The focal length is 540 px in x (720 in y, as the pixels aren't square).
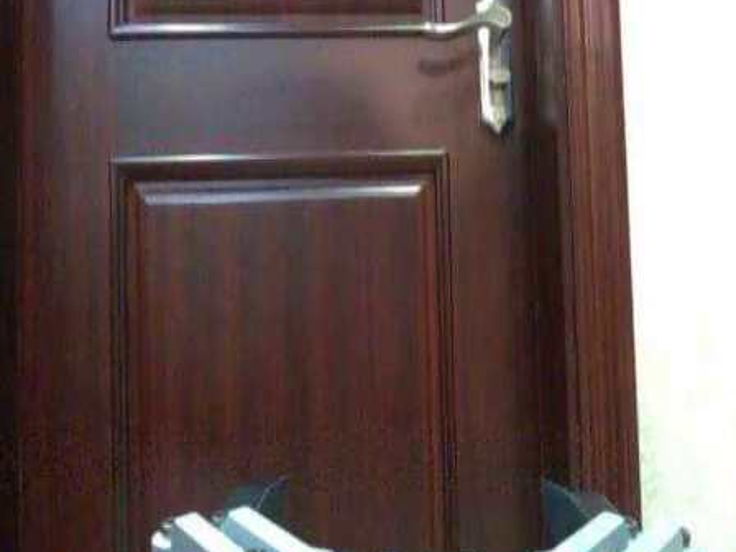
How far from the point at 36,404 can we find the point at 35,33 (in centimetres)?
36.1

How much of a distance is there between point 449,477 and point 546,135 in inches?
14.02

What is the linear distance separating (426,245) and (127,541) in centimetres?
48.1

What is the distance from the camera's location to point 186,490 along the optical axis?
0.68m

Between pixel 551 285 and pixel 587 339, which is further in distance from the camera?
pixel 551 285

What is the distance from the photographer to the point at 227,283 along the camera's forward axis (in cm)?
70.8

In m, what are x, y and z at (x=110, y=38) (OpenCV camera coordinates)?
(-0.336, -0.233, 0.729)

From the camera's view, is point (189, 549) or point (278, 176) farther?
point (278, 176)

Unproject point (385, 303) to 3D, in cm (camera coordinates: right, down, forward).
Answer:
(2.6, 2.8, 71.2)

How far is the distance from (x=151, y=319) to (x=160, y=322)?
0.43 inches

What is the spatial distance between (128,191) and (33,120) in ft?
0.46

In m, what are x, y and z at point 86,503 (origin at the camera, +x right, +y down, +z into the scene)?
(-0.355, 0.217, 0.677)

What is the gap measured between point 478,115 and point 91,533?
0.65m

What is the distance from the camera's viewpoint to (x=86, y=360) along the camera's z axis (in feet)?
2.27

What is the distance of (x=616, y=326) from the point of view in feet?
1.95

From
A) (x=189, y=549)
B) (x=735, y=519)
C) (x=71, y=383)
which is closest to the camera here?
(x=189, y=549)

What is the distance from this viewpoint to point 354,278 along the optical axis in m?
0.71

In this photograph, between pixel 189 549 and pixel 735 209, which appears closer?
pixel 189 549

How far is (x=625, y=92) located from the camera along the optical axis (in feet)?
2.09

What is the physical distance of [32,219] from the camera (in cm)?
70.4

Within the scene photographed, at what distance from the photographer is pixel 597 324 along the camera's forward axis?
0.60 m

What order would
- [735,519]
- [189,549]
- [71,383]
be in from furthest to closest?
[71,383] → [735,519] → [189,549]

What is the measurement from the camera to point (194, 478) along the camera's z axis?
27.02 inches
